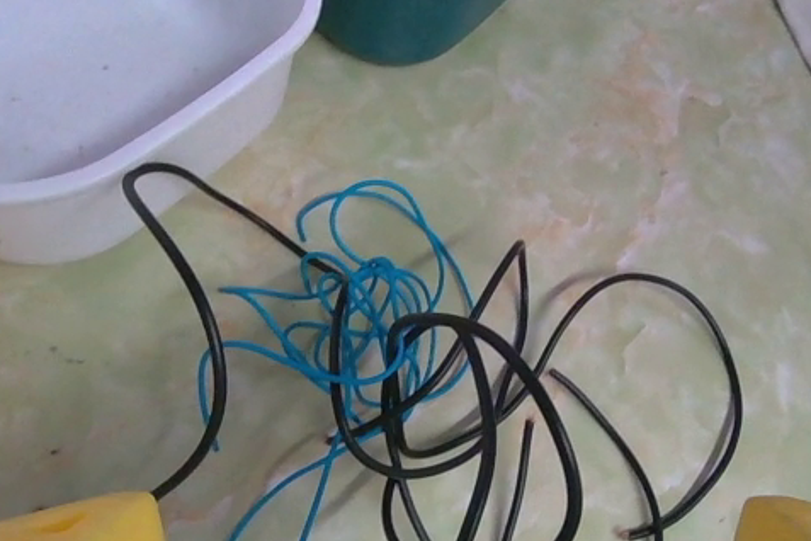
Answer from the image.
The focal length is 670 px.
- Up or down, and how much, to bring the fingers in line with the white plastic tub located at x=102, y=22 in the wrist camera picture (cm)?
= 3.0 up
- Lateral offset, tool tip to the white plastic tub located at x=102, y=22 (cm)?
= 15.0 left
- Give the along-axis distance from the fingertip plane to the teal bin located at x=396, y=14. (Unit: cm) Leave out the unit.
= 22.7
- would 50cm of forward travel leave the gripper short of the white plastic tub located at x=102, y=22
Return a boolean.
= false
- wrist camera: gripper needs up or down to point at the teal bin located at x=396, y=14?
= up
- Compute the lateral displacement of the teal bin located at x=396, y=14 from the center of the fingertips. (Unit: cm)
= 2.4 left
